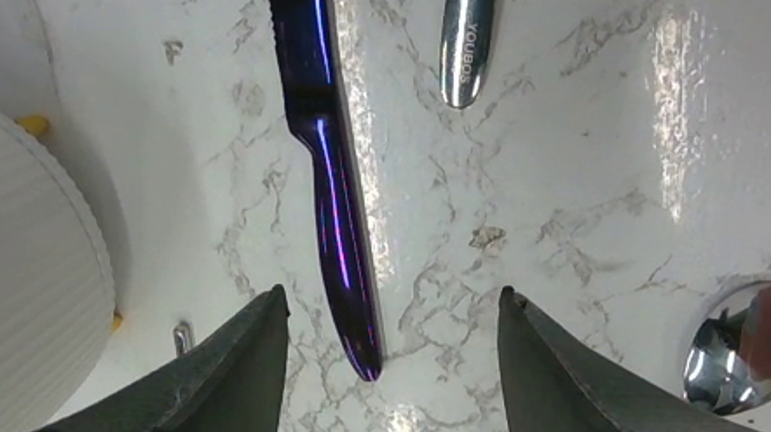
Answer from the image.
How much lateral travel brings the tool tip in line with the silver utensil handle? [cm]
Right by 2.4 centimeters

By how much should the gripper move forward to bring its tips level with the silver utensil handle? [cm]
10.0 centimeters

